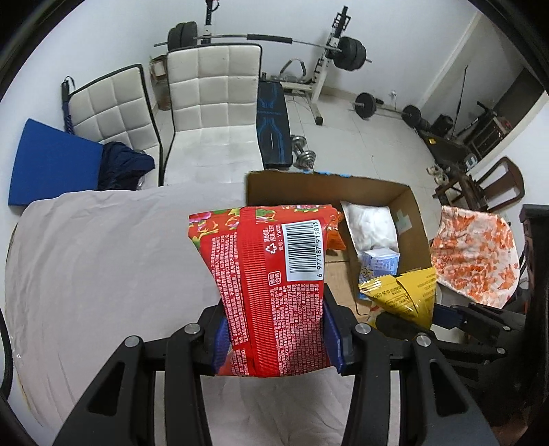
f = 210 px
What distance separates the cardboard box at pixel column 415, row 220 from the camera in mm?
around 357 mm
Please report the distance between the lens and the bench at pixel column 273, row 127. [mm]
around 1339 mm
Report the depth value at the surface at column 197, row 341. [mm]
around 69 mm
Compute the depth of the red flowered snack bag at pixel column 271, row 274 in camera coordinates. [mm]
around 93 mm
